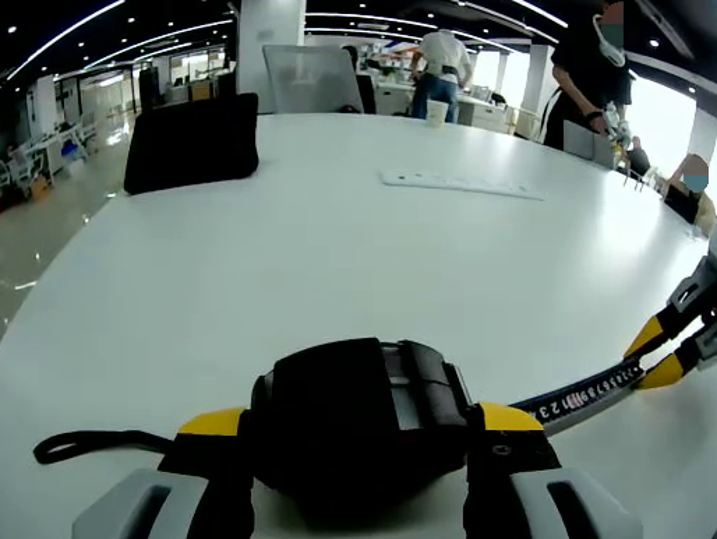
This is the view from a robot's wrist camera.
Where along the depth axis is the black tape measure case seen at (x=360, y=414), counting from the camera (inches)? -> Roughly 2.8 inches from the viewpoint.
Where along the depth axis is pixel (x=163, y=85), counting from the camera (inches)? -> Roughly 150.4 inches from the viewpoint.
Where along the depth axis is pixel (x=127, y=292), counting from the camera (inches)? -> Roughly 8.2 inches from the viewpoint.
Where along the depth axis is pixel (x=357, y=242), counting from the camera (inches)? -> Roughly 11.3 inches from the viewpoint.
Where along the depth axis is pixel (x=473, y=344), counting from the camera (inches)? -> Roughly 7.8 inches from the viewpoint.
Where along the depth axis is pixel (x=454, y=162), counting from the camera (inches)? -> Roughly 21.1 inches from the viewpoint.
What's the depth of pixel (x=497, y=236) in this frame (inches)? -> That's 12.7 inches.
